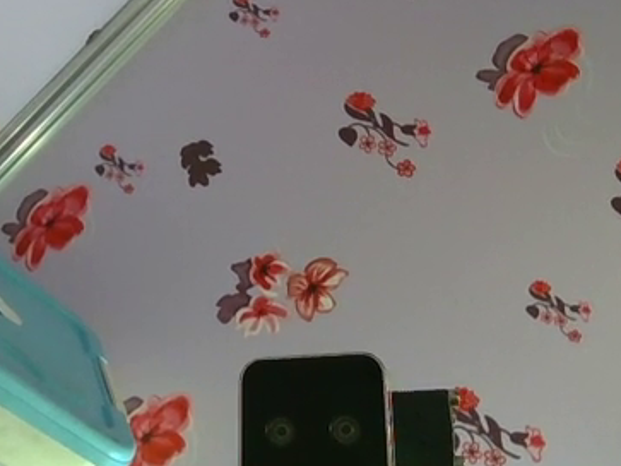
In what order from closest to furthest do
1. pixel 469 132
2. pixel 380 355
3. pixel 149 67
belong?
pixel 380 355 → pixel 469 132 → pixel 149 67

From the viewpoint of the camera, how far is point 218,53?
31.87 inches

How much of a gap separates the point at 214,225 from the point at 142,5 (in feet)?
0.93

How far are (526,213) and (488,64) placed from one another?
0.574 ft

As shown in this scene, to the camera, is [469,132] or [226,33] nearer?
[469,132]

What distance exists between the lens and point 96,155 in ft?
2.60

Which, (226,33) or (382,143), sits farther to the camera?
(226,33)

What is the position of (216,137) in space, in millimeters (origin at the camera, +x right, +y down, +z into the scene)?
(-111, -110, 783)

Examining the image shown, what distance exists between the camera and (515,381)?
0.68 meters

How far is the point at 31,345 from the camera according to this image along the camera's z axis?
498 mm

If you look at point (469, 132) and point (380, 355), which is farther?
point (469, 132)

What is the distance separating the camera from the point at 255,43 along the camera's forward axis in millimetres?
808

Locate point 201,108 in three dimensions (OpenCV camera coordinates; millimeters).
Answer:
(-131, -147, 794)

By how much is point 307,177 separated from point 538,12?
0.32m

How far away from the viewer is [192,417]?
2.308ft

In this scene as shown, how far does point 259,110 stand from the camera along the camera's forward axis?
78.6 centimetres

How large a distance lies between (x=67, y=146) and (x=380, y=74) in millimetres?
382

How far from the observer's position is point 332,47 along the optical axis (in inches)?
31.34

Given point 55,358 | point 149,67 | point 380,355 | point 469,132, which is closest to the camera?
point 55,358

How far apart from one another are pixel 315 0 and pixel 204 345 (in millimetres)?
426

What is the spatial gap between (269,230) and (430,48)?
10.84 inches

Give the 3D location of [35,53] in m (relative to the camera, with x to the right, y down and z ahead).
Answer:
(-0.312, -0.203, 0.741)

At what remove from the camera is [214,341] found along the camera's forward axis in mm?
722
